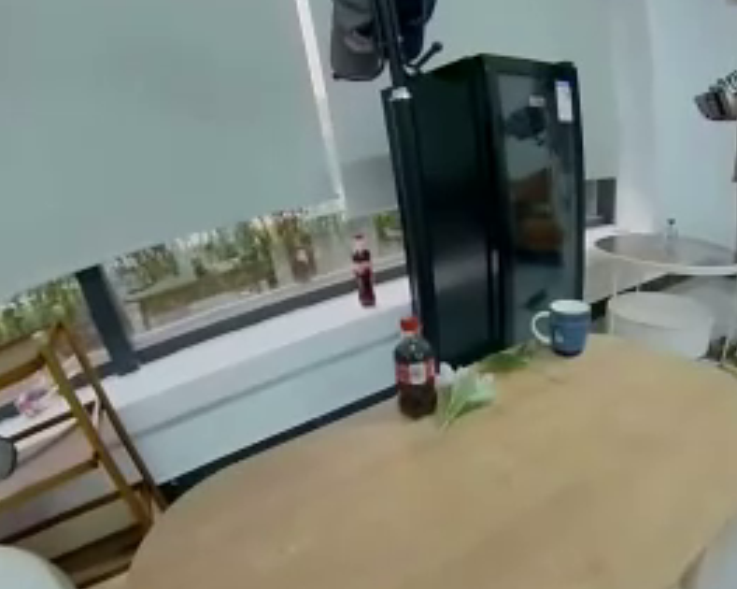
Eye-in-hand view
1. How far away from the viewer does the bottle at (416,377) sit?
60.0 cm
2. Work out which of point (169,77) and the table at (491,509) is closer to the camera.
the table at (491,509)
3. Check which of point (337,329) and point (337,537) is farther from the camera.
point (337,329)
4. Which has the larger depth value, point (304,287) or point (651,565)?
point (304,287)
